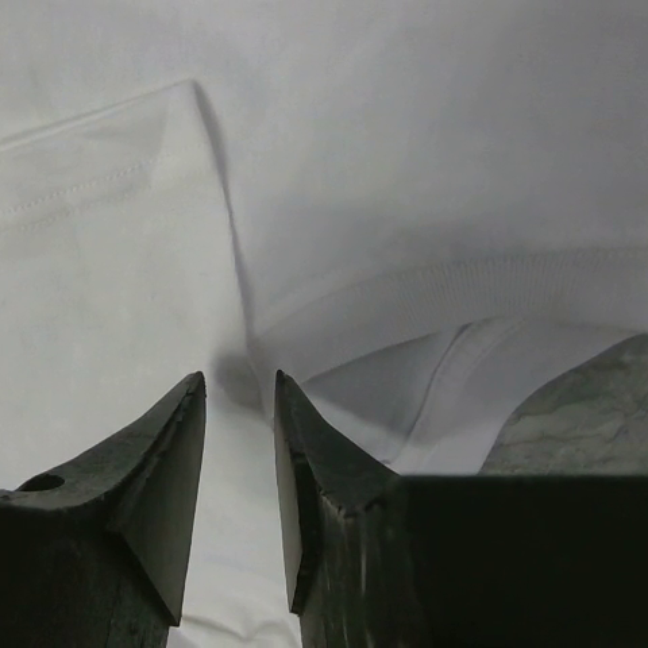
(1) Is the layered white cloth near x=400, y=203 inside 40 millimetres of the manipulator's finger tips? Yes or no?
Solution: No.
